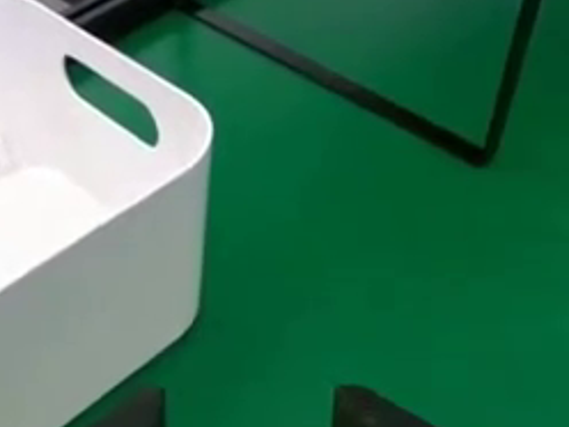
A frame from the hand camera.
pixel <315, 320> depth value	272mm
pixel <294, 398> depth value	249mm
camera-to-pixel <434, 315> distance	275mm
pixel <65, 297> depth value	198mm
sensor-to-pixel <308, 356> distance	261mm
depth at pixel <409, 166>	332mm
